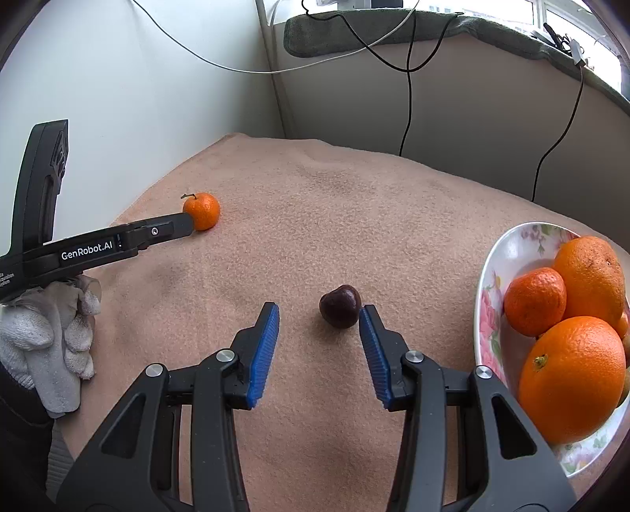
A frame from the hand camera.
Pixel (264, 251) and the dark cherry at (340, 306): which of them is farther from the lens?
Pixel (264, 251).
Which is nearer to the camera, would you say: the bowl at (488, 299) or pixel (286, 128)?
The bowl at (488, 299).
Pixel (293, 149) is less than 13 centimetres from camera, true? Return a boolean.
False
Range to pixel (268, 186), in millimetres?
238 millimetres.
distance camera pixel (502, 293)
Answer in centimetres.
10.9 centimetres.
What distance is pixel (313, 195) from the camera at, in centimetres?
22.1 centimetres.
